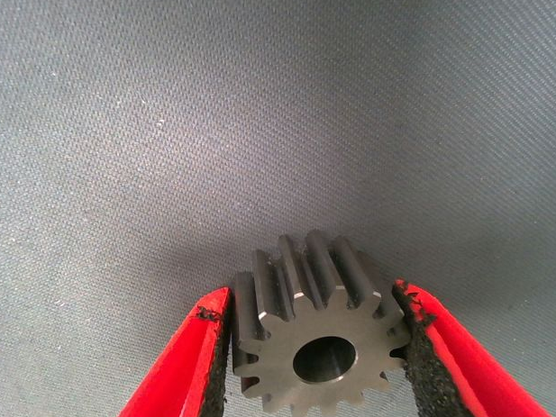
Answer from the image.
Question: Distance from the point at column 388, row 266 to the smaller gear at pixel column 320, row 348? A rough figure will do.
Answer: 3 cm

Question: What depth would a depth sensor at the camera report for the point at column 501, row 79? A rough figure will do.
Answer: 9 cm

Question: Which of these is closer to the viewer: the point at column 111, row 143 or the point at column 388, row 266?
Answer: the point at column 111, row 143

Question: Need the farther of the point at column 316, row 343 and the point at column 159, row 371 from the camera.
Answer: the point at column 316, row 343

